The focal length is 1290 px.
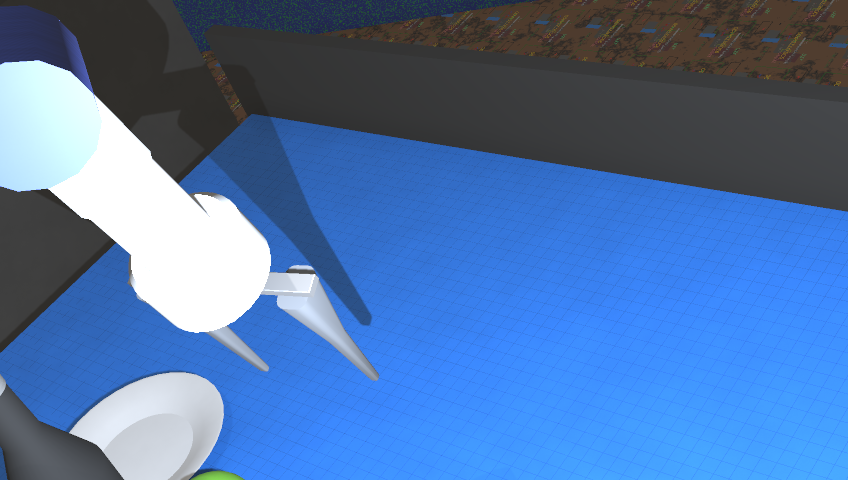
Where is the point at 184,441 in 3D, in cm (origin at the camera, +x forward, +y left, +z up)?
(123.1, 22.8, -19.2)

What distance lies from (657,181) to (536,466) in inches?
14.10

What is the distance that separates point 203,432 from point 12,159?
710 mm

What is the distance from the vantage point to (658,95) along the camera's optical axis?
1198 mm

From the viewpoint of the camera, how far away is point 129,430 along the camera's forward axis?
1.272 m

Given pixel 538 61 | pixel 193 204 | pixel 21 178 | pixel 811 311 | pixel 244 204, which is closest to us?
pixel 21 178

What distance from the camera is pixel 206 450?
1188 mm

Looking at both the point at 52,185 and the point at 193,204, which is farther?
the point at 193,204

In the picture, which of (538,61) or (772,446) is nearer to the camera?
(772,446)

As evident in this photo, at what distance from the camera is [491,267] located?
127.1cm

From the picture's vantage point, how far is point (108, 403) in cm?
129.3

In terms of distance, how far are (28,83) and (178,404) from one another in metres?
0.776

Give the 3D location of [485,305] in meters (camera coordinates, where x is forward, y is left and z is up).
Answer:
(1.232, -0.059, -0.062)

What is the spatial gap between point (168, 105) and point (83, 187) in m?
1.106

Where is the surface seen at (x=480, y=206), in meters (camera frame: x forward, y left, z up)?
(1.353, -0.059, 0.035)

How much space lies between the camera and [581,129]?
1.299 m

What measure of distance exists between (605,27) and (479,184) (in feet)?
6.030

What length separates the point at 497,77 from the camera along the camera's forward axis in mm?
1323

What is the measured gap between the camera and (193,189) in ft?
5.208

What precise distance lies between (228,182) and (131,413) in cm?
37.9

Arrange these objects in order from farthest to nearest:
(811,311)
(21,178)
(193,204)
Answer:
1. (811,311)
2. (193,204)
3. (21,178)

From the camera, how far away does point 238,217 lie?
67.3 cm
